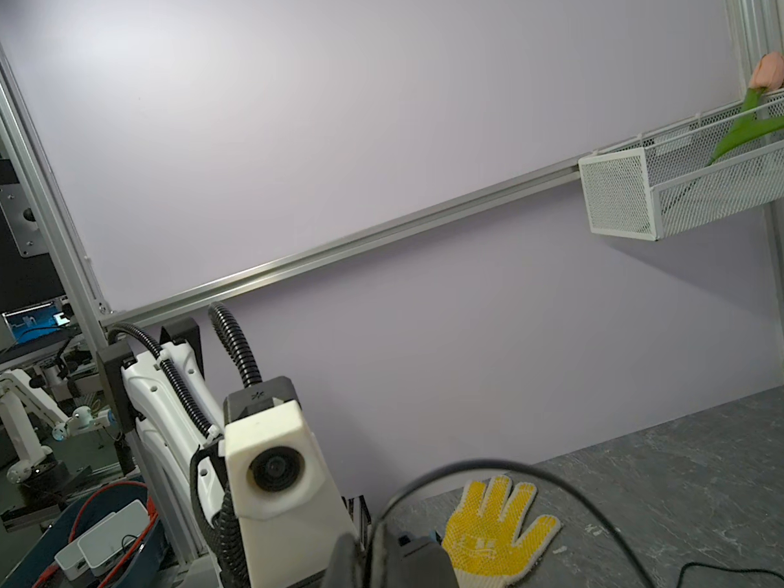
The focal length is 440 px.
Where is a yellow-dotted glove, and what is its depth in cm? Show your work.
Pixel: (496, 557)
Edge pixels: (448, 520), (527, 570)
Size in the image = sqrt((527 - 448)**2 + (570 - 520)**2) = 93 px
Physical size ~ 11.5 cm
Depth = focal length * physical size / size in the image = 440 * 11.5 / 93 = 54.4 cm
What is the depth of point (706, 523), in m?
0.472
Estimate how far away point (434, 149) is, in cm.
63.4
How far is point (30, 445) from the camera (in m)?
1.116
